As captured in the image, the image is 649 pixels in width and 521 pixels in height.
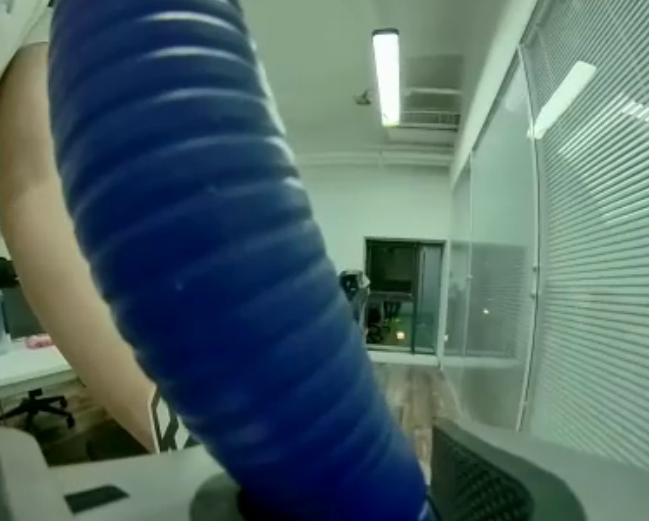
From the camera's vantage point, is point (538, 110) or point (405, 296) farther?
point (405, 296)

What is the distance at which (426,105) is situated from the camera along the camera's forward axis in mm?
2931

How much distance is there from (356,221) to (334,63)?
6.937 ft

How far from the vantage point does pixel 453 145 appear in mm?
3164

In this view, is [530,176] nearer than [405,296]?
Yes

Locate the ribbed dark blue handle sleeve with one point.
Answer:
(209,191)

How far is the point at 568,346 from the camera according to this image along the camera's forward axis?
59.5 cm

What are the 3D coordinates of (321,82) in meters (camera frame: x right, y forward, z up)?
(-0.120, 3.104, 2.262)

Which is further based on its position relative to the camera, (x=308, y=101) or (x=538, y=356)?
(x=308, y=101)

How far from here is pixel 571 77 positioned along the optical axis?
1.910 feet

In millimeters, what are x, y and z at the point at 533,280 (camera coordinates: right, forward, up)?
(881, 885, -67)

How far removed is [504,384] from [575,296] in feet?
2.52

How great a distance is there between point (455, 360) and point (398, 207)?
91.41 inches

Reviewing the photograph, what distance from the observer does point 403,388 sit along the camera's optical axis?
2592mm

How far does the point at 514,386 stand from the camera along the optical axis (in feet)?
3.15

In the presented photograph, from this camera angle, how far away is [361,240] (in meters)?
3.88

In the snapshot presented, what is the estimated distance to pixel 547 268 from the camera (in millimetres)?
797

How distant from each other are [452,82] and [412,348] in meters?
3.86
